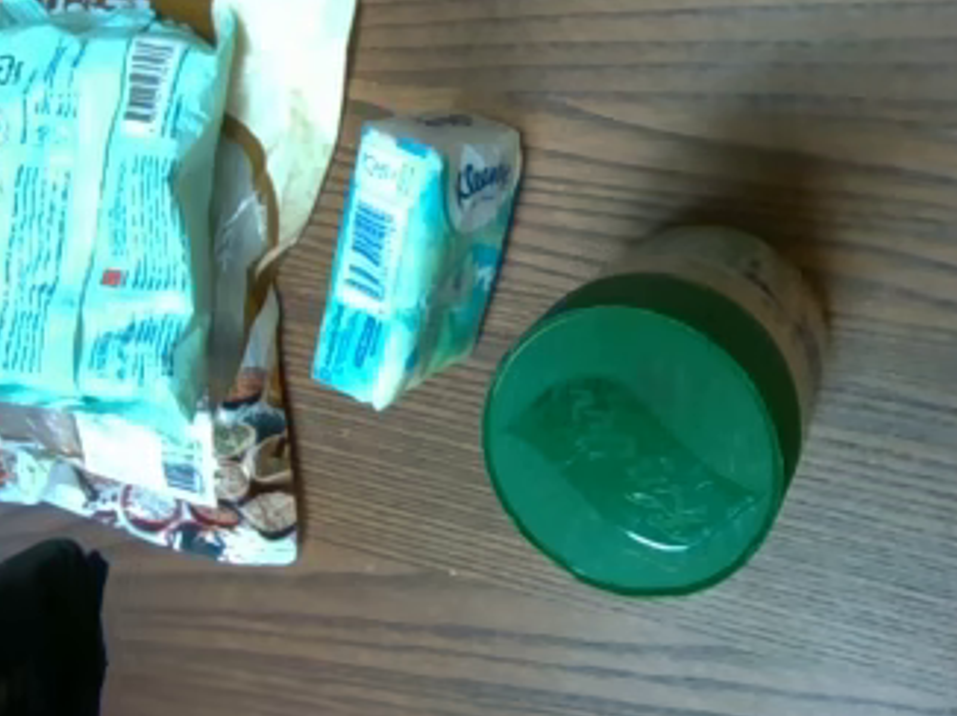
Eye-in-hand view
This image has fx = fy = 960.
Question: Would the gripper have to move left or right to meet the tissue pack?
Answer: Looks like left.

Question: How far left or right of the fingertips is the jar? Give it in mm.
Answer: 8 mm right.

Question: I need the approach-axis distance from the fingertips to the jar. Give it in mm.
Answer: 88 mm or so.

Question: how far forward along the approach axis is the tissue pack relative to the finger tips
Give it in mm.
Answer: It's 145 mm.

